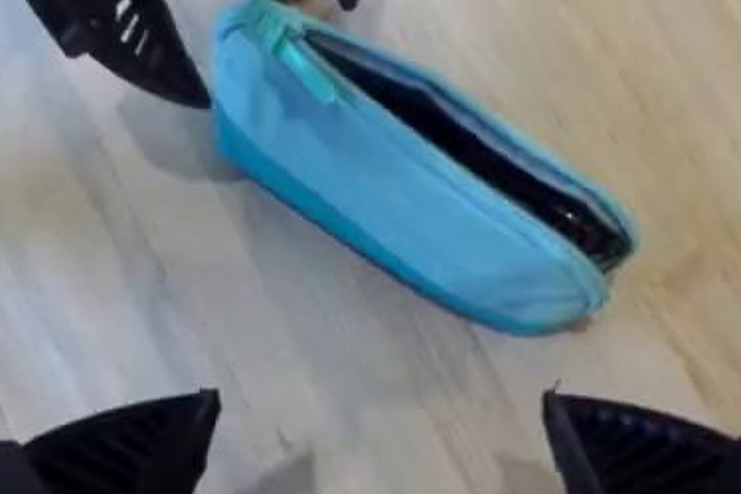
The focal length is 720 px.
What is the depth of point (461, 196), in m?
0.33
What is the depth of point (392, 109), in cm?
32.4
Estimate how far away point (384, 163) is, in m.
0.34
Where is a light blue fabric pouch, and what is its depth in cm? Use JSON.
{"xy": [354, 135], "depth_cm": 33.6}
